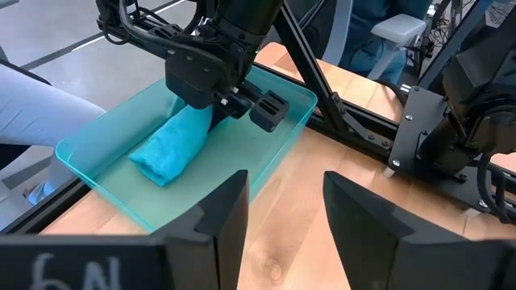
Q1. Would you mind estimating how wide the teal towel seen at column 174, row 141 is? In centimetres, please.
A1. 5.6 centimetres

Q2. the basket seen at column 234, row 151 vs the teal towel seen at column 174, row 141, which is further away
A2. the basket

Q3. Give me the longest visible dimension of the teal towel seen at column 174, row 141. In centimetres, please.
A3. 11.6 centimetres

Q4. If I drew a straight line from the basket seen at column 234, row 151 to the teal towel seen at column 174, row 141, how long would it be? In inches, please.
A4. 3.4 inches

